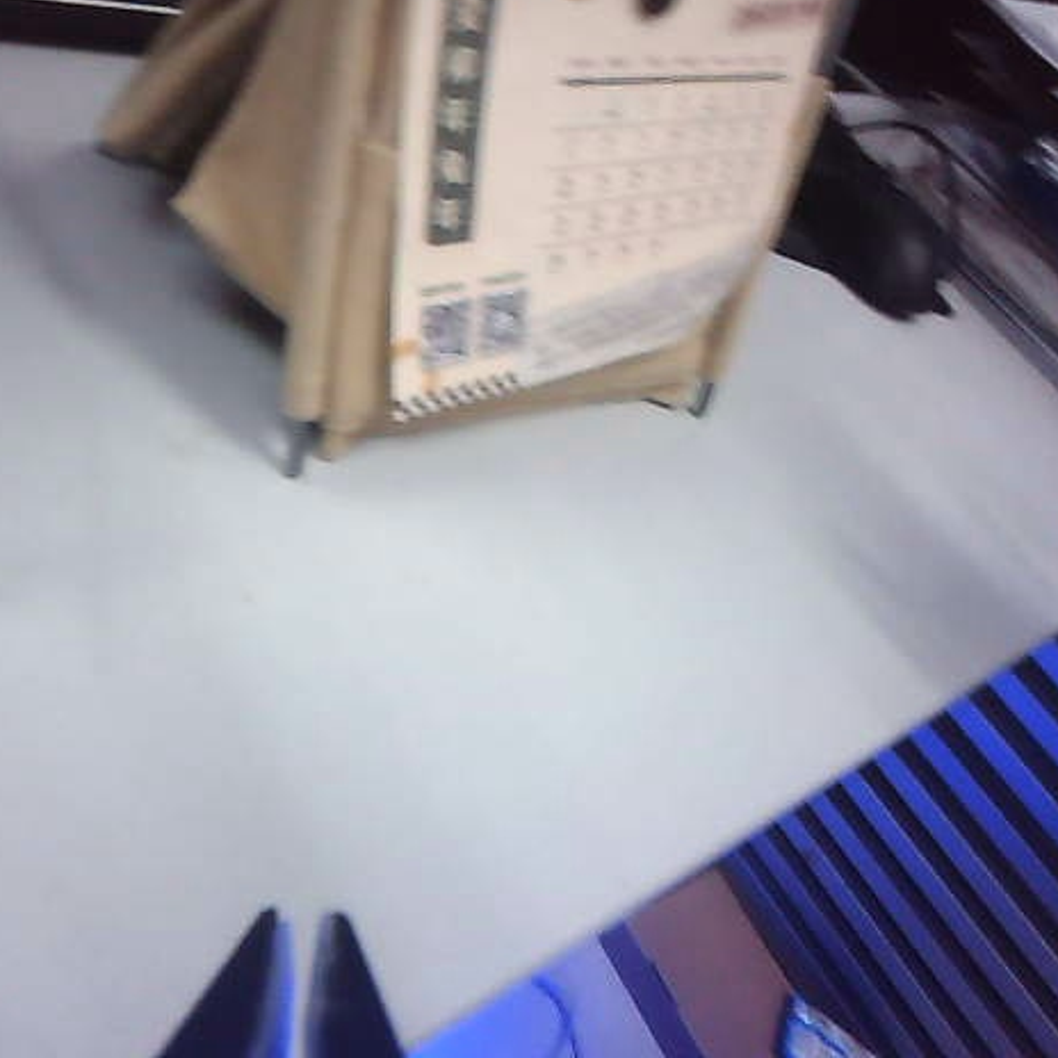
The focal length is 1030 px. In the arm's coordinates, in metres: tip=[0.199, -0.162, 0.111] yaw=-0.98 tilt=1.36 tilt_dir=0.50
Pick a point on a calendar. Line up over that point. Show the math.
Calendar: at (500, 192)
Spot straight below the gripper: below the picture
Error right in the picture ≈ 0.038 m
Error up in the picture ≈ 0.202 m
Picture right, in the arm's axes = (cos(yaw), sin(yaw)) = (cos(-0.98), sin(-0.98)) = (0.557, -0.830)
Picture up, in the arm's axes = (-sin(yaw), cos(yaw)) = (0.830, 0.557)
Move = error right × picture right + error up × picture up = 0.038 × (0.557, -0.830) + 0.202 × (0.830, 0.557) = (0.189, 0.081) m
New position = tip + move = (0.199, -0.162) + (0.189, 0.081) = (0.388, -0.081) m
Length of the move = √(0.189² + 0.081²) = 0.206 m
Lined up before the move (within 0.02 m)? 0.206 ≥ 0.02, so no
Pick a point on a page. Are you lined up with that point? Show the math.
Page: at (603, 192)
Spot straight below the gripper: below the picture
Error right in the picture ≈ 0.071 m
Error up in the picture ≈ 0.228 m
Picture right, in the arm's axes = (cos(yaw), sin(yaw)) = (cos(-0.98), sin(-0.98)) = (0.557, -0.830)
Picture up, in the arm's axes = (-sin(yaw), cos(yaw)) = (0.830, 0.557)
Move = error right × picture right + error up × picture up = 0.071 × (0.557, -0.830) + 0.228 × (0.830, 0.557) = (0.229, 0.068) m
New position = tip + move = (0.199, -0.162) + (0.229, 0.068) = (0.428, -0.094) m
Length of the move = √(0.229² + 0.068²) = 0.239 m
Lined up (within 0.02 m)? 0.239 ≥ 0.02, so no
